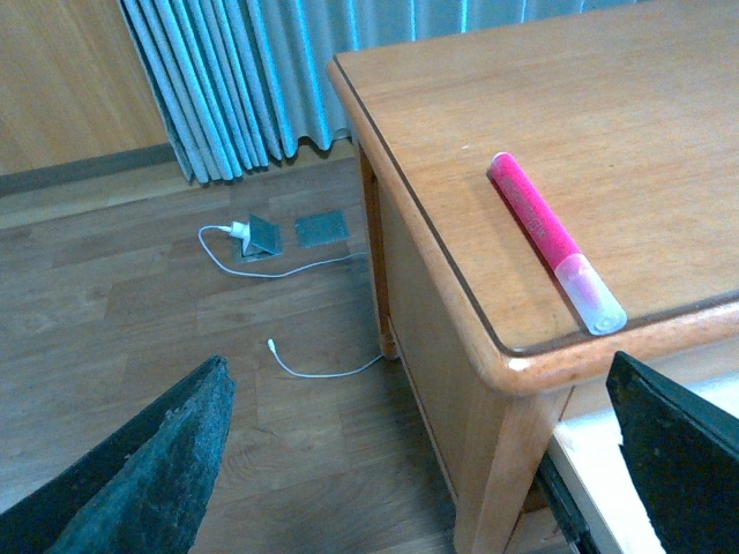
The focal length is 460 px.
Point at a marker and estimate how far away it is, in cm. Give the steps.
Position in the image: (602, 312)
Edge pixels: (540, 253), (569, 234)
Span in the image = sqrt((569 - 540)**2 + (253 - 234)**2) = 35 px
Real span ~ 1.6 cm
Distance = focal length * real span / span in the image = 460 * 1.6 / 35 = 21.0 cm
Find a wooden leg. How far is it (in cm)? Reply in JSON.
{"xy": [386, 341], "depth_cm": 78.8}
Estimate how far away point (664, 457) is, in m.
0.081
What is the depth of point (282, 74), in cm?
114.7
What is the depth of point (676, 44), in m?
0.421
